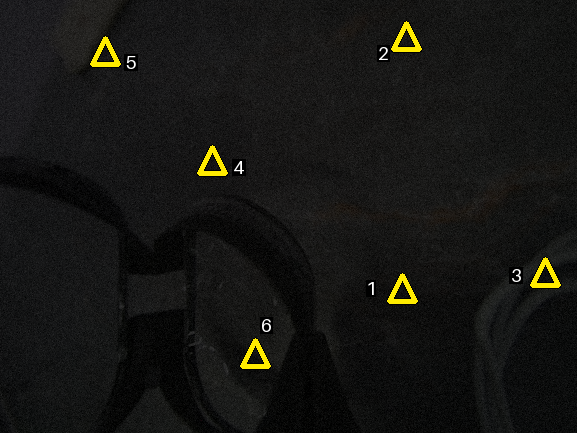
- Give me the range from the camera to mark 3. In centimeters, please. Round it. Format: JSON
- {"result_cm": 8}
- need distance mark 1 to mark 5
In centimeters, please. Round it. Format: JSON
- {"result_cm": 36}
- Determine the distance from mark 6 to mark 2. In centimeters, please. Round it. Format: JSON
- {"result_cm": 17}
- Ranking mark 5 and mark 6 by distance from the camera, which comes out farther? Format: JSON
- {"result": "mark 5"}
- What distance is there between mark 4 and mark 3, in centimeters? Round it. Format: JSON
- {"result_cm": 18}
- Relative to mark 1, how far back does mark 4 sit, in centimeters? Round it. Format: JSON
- {"result_cm": 7}
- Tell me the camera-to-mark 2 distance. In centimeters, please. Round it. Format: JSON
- {"result_cm": 12}
